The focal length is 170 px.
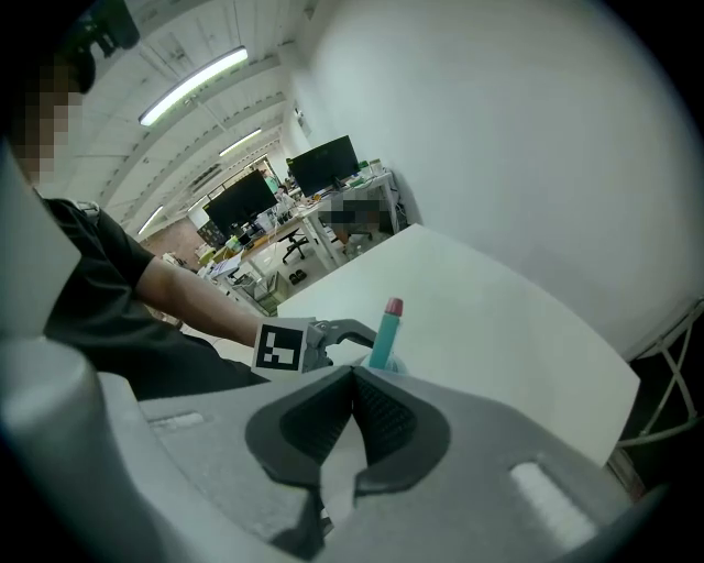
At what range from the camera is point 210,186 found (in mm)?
3844

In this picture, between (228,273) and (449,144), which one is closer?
(449,144)

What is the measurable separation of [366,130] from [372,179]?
0.634 m

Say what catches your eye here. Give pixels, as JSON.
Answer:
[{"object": "spray bottle", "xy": [381, 337]}]

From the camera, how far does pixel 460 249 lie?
45.3cm

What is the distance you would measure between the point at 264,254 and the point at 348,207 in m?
2.303

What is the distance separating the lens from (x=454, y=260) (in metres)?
0.433

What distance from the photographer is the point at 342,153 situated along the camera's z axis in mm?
1299

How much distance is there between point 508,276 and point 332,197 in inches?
56.09

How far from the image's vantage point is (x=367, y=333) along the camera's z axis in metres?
0.264

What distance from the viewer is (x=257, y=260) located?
122.78 inches

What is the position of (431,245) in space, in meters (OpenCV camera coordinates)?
(0.253, -0.119, 0.506)

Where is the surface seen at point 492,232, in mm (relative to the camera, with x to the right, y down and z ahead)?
(983, -353, 954)

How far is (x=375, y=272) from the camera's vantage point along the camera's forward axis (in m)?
0.513

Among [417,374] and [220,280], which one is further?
[220,280]

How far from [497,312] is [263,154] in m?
6.382

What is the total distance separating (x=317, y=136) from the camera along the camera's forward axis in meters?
1.962

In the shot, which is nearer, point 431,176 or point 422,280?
point 422,280
